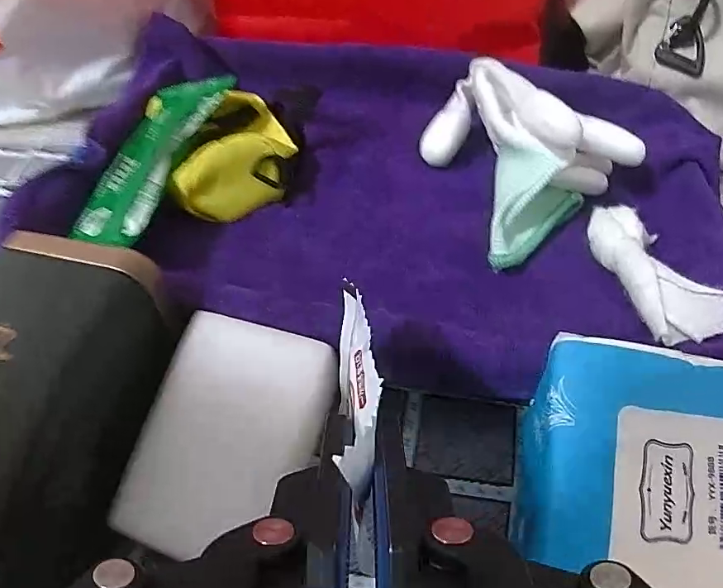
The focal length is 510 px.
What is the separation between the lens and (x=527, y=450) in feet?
0.503

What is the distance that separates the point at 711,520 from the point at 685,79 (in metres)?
0.269

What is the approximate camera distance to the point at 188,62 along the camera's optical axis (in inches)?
12.01

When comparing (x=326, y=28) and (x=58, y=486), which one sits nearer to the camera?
(x=58, y=486)

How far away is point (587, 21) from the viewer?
274 mm

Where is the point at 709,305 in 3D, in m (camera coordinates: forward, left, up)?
(0.173, -0.142, -0.004)

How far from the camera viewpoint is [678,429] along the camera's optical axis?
11.6cm

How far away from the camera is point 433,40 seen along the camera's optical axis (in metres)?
0.295

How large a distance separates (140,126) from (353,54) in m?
0.140

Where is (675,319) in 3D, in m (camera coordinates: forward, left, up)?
(0.176, -0.126, -0.010)

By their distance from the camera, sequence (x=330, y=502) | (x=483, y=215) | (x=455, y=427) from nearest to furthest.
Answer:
(x=330, y=502), (x=455, y=427), (x=483, y=215)

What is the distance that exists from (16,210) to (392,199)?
19.1cm

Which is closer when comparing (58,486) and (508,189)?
(58,486)

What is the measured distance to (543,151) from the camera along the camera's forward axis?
0.701 ft

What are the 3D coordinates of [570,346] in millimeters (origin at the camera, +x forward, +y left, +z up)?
(138, -60, -15)

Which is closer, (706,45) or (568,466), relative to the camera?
(568,466)

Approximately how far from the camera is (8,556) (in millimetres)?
100

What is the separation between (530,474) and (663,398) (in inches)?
1.79

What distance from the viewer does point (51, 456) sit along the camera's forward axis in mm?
120

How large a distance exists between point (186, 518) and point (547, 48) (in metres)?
0.340

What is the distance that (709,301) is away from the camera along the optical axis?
6.85 inches

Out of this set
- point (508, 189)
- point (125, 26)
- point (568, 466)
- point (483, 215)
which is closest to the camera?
point (568, 466)

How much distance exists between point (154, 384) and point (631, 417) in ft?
0.493
